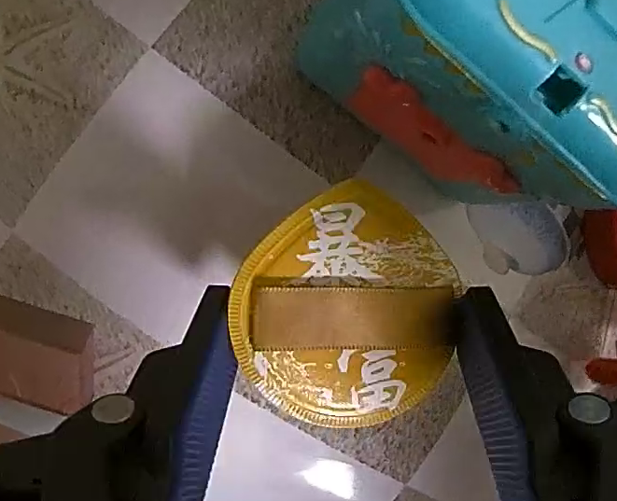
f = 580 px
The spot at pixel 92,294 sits 14.2 cm from the camera.
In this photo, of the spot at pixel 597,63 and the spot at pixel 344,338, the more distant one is the spot at pixel 344,338.
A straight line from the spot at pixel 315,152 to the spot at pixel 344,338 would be 6.0 cm long.
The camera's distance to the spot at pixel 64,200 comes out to 13.9 cm.
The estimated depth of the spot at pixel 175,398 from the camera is 8.7 cm.
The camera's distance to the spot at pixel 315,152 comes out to 15.5 cm.
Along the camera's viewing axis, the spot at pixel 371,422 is 11.9 cm out.
